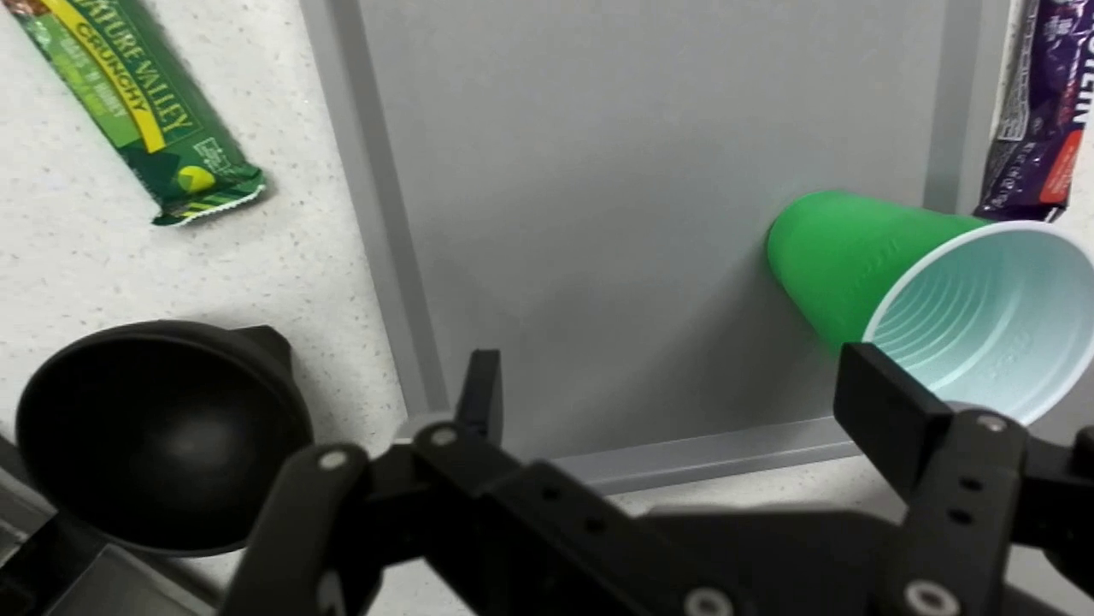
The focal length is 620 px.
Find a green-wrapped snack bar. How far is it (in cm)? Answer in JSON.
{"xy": [129, 103], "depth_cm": 25.6}
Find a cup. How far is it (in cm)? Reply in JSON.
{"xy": [820, 249], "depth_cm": 27.3}
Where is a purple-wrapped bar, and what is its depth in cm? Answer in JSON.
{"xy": [1038, 112], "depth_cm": 29.7}
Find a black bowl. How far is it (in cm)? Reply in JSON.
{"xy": [171, 444], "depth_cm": 32.9}
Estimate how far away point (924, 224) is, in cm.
22.8
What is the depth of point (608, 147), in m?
0.302
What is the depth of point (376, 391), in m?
0.345
